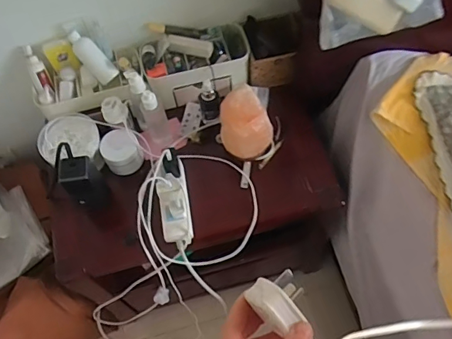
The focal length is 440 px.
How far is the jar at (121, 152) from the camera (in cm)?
91.0
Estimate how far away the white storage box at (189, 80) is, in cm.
96.8
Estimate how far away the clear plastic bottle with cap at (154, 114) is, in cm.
90.2
